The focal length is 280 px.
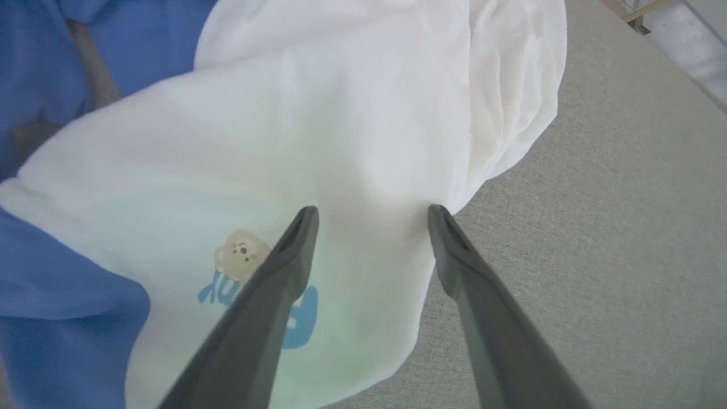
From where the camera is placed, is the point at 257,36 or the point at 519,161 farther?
the point at 519,161

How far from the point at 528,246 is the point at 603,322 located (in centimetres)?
8.5

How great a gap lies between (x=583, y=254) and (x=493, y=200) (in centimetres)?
7.7

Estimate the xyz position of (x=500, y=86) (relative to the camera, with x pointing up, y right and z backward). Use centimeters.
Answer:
(6.1, 7.8, -15.5)

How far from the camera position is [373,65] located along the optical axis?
0.131 m

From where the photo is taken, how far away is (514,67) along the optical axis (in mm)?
155

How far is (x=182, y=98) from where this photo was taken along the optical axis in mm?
114

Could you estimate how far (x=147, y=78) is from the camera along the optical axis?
0.407ft

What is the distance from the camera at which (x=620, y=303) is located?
183 millimetres

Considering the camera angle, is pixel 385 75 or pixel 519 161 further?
pixel 519 161

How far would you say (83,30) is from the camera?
12.3 cm

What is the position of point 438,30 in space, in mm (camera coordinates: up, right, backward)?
(85, 40, -144)

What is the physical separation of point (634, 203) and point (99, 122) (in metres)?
0.306

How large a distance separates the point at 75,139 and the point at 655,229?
33.9cm

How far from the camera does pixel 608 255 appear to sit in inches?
7.06

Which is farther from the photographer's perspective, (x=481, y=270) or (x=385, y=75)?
(x=385, y=75)

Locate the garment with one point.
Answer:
[352, 131]

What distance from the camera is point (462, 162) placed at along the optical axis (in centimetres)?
14.1
